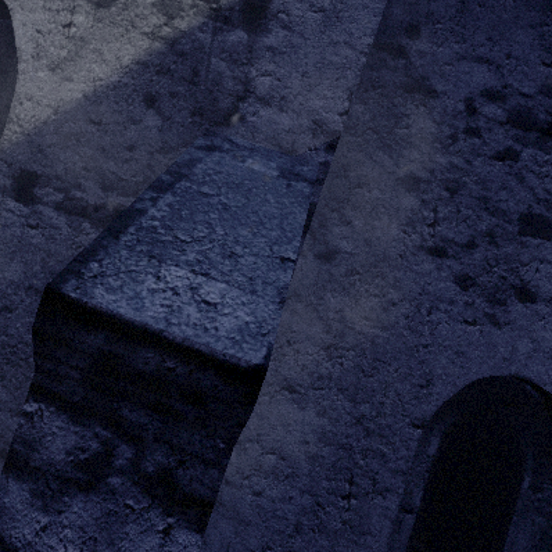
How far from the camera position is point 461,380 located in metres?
2.92

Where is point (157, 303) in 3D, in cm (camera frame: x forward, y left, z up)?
(131, 36, -8)

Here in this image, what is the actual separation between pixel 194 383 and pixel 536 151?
2.84m

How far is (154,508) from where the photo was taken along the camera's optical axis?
1287 mm

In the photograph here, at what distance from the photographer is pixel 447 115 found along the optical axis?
119 inches

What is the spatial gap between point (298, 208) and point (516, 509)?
2534 millimetres

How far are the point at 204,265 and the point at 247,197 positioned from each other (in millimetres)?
592

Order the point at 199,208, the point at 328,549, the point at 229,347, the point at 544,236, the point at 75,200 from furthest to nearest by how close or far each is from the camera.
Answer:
the point at 544,236
the point at 328,549
the point at 75,200
the point at 199,208
the point at 229,347

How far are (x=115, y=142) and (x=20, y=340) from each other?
4.20 feet

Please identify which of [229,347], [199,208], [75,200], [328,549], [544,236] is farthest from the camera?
[544,236]

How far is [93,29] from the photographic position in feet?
8.42

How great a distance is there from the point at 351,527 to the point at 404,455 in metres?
0.54

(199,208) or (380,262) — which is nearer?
(199,208)

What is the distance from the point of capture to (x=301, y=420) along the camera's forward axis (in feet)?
9.36

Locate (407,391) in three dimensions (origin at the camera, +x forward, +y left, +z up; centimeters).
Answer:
(290, -80, -72)

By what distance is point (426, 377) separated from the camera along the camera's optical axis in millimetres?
2913

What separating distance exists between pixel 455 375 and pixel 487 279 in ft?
2.09

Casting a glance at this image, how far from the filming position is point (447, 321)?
2942mm

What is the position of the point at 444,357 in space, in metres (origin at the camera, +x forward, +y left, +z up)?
(2.93, -1.04, -0.50)

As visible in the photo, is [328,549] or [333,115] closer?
[333,115]

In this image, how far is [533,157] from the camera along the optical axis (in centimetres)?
304

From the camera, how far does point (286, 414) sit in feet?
9.36
